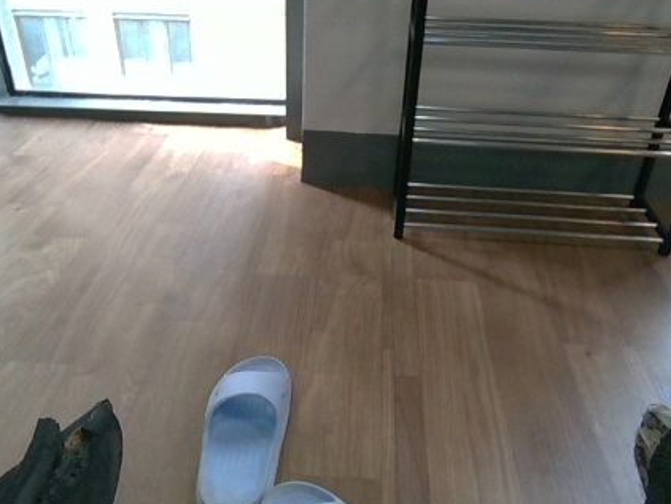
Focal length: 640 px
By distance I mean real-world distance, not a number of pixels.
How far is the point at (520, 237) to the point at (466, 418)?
19.2 in

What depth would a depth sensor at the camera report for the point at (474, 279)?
41.2 in

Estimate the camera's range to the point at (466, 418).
30.7 in

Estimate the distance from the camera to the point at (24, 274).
41.2 in

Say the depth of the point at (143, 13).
69.4 in

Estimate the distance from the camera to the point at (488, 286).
40.5 in

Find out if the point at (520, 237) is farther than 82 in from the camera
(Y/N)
N

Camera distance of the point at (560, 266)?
43.0 in

